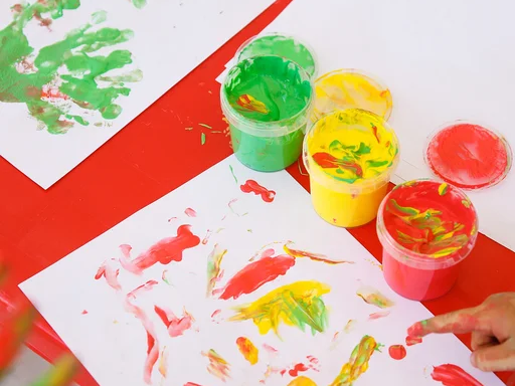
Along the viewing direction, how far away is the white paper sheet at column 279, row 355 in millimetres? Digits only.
713
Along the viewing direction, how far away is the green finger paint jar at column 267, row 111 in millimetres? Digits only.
756
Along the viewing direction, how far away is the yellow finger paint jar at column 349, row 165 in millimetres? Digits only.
729
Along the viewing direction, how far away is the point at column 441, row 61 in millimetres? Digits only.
823
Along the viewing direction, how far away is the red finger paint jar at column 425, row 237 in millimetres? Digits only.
706
